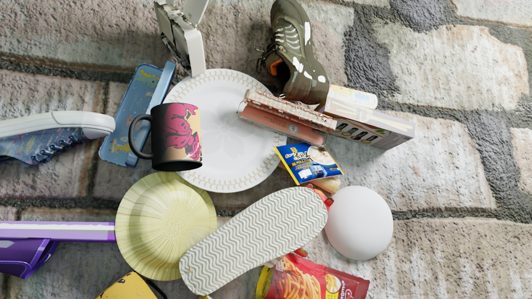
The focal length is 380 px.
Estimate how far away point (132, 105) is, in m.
0.660
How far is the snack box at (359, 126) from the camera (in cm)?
77.1
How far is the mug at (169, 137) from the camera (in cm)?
63.2
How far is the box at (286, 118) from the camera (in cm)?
71.6
